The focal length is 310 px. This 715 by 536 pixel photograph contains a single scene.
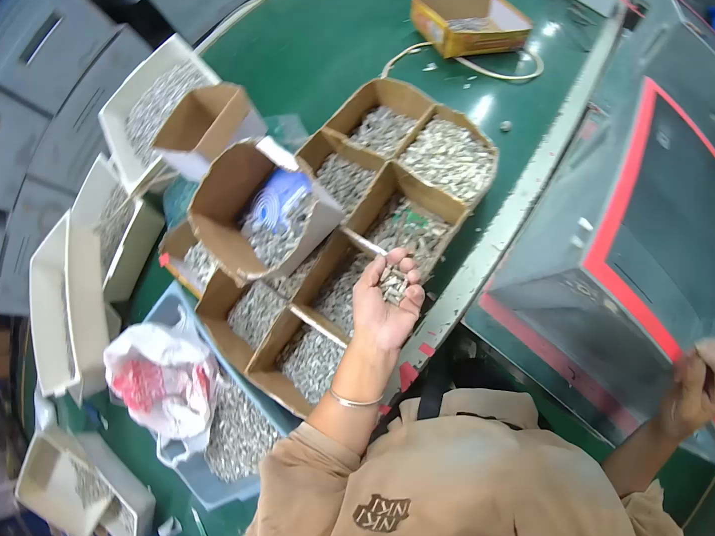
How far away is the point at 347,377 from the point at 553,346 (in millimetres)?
359

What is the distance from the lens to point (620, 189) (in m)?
0.180

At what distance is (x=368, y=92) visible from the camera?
0.470 m

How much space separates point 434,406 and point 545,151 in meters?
0.505

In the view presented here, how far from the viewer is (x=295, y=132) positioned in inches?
19.91

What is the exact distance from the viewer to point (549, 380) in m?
0.444

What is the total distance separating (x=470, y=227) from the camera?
514mm

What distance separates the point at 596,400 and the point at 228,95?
81.9 cm

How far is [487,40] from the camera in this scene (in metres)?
0.486

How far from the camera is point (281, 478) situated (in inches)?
8.95

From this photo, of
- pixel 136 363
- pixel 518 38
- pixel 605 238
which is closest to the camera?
pixel 605 238

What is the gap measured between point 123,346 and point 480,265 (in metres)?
0.608

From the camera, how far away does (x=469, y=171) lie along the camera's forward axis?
41.9 cm

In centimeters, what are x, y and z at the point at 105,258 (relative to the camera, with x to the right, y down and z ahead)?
(-67.2, -4.2, 62.0)

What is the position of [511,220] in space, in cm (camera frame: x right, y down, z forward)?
(26.6, -8.7, 48.6)

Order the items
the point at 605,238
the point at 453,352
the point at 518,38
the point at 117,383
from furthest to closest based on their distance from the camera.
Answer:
1. the point at 453,352
2. the point at 518,38
3. the point at 117,383
4. the point at 605,238

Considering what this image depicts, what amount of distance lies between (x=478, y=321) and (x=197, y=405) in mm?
523

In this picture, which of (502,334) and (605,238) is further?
(502,334)

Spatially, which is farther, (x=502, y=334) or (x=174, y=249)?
(x=174, y=249)

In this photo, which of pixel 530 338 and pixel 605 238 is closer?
pixel 605 238

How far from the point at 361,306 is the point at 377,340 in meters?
0.040

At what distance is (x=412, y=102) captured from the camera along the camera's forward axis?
47.6 cm

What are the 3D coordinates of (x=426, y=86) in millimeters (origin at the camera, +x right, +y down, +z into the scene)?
(136, -380, 550)
